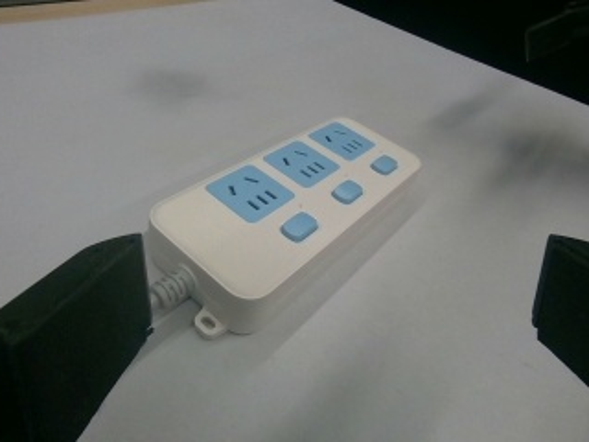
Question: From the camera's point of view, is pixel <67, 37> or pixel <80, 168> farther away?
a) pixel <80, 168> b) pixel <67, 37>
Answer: b

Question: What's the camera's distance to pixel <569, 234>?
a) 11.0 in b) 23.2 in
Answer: a

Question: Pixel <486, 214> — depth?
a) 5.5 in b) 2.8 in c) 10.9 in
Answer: c

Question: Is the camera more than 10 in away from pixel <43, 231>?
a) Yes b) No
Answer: b

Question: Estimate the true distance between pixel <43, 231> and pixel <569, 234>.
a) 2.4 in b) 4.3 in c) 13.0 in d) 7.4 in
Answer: c

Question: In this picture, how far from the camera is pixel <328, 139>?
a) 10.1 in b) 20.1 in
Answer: a

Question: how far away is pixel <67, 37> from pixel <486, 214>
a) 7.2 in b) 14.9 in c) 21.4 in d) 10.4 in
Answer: b

